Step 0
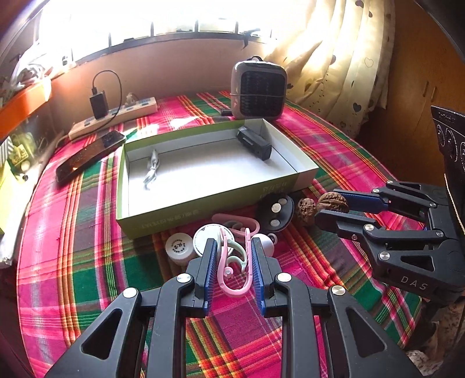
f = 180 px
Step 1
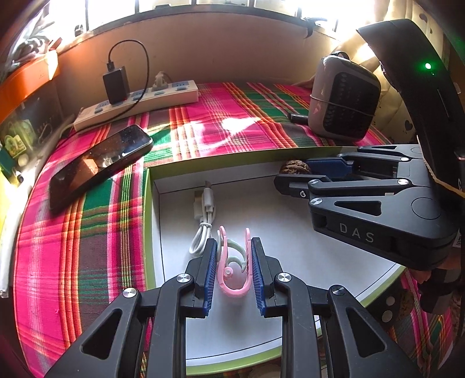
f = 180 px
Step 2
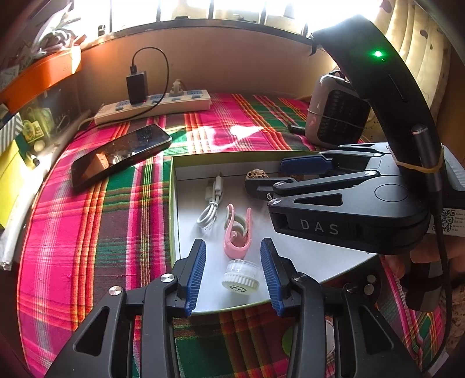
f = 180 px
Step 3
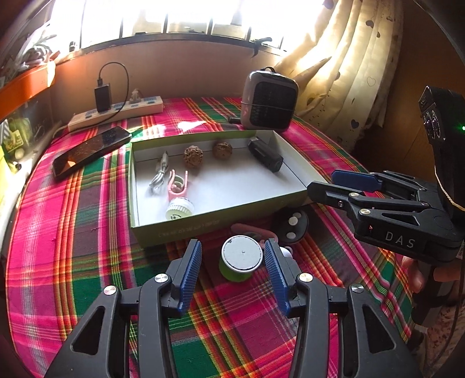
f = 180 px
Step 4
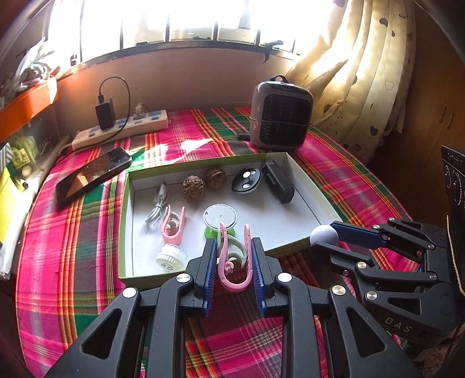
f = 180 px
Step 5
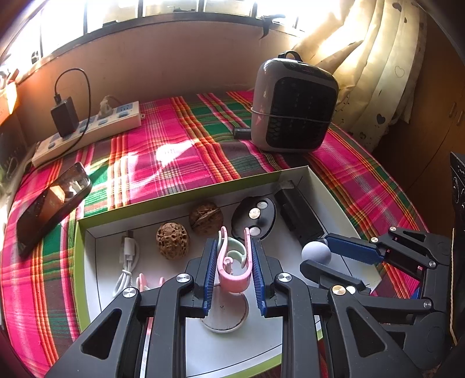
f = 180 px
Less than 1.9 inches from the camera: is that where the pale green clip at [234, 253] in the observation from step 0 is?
no

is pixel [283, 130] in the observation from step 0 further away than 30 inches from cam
no

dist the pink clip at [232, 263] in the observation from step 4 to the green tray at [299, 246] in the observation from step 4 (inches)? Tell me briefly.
About 3.7 inches apart.

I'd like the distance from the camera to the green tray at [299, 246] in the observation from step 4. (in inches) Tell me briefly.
Estimated at 6.8 inches.

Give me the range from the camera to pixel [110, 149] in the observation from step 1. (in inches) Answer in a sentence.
The depth is 7.2 inches.

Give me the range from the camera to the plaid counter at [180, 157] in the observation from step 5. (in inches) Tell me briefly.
Estimated at 8.7 inches.

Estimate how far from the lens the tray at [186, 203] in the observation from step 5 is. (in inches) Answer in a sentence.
The camera is 6.0 inches from the tray at [186, 203] in the observation from step 5.

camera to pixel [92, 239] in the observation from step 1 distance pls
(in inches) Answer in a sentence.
The depth is 4.9 inches.

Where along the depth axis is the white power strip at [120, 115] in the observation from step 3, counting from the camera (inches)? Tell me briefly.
About 12.9 inches.

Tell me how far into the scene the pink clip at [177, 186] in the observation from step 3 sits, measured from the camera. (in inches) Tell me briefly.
8.0 inches, roughly.

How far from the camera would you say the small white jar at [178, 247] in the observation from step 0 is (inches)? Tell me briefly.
Approximately 5.8 inches.

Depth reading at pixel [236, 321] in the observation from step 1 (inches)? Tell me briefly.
Close to 3.9 inches.

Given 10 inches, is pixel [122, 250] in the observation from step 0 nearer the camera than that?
yes

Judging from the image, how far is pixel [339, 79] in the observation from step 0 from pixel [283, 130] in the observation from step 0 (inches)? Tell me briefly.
approx 20.8 inches

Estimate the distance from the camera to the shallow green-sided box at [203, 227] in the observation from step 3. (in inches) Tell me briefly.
Maybe 6.5 inches.

